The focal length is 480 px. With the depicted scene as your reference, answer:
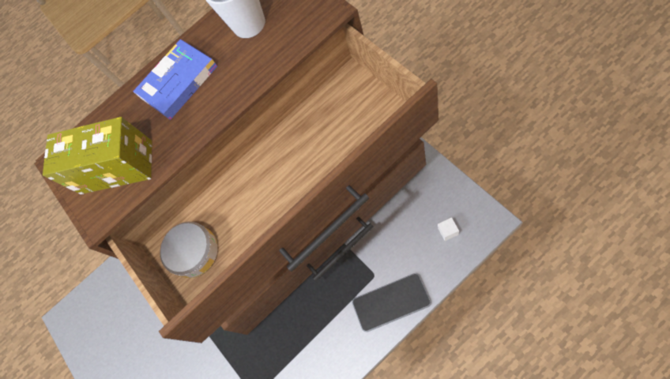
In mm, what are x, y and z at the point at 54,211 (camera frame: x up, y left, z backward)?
(-105, 1355, -2339)

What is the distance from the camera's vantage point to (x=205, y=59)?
0.74 meters

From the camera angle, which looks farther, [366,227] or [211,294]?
[366,227]

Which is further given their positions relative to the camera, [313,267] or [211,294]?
[313,267]

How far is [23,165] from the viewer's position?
8.153 ft

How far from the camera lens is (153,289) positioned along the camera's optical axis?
703 mm

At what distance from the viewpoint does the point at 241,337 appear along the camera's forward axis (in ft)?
3.20

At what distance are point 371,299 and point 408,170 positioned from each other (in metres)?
0.26

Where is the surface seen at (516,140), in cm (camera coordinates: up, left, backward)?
(20.1, -73.7, -196.6)

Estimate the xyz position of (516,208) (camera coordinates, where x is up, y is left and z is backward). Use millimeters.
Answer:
(-72, -701, -1869)

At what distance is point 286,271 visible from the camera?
87.8 cm

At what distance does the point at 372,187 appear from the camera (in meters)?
0.90

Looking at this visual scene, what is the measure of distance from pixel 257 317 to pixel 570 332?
1.25 meters

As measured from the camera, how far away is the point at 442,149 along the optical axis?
202.1cm

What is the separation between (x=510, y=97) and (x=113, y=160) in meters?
1.77

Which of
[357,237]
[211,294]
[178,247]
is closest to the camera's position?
[211,294]

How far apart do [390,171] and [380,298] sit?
24.7 centimetres

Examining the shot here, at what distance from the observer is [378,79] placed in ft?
2.69

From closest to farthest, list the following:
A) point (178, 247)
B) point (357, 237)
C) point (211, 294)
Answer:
point (211, 294)
point (178, 247)
point (357, 237)

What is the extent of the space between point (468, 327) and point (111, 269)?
123.2 centimetres

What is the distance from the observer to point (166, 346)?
1002 mm

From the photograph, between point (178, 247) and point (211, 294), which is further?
point (178, 247)

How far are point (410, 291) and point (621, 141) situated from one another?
140.3cm
